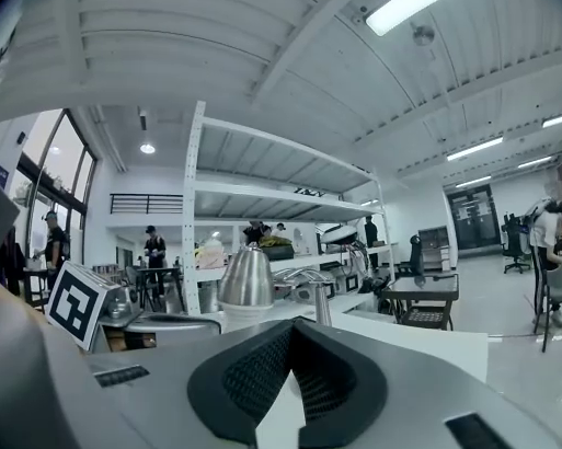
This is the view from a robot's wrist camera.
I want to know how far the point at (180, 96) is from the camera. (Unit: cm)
146.2 centimetres
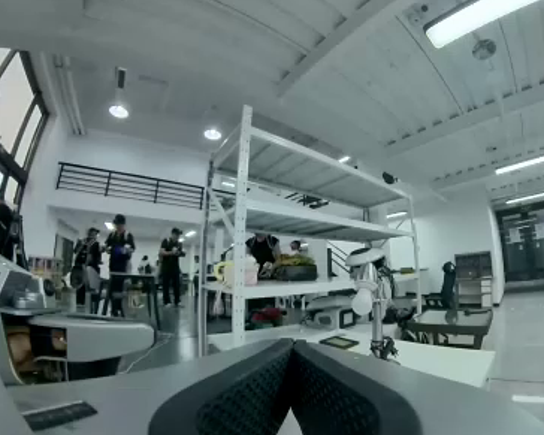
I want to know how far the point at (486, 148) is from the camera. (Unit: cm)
259.3 centimetres
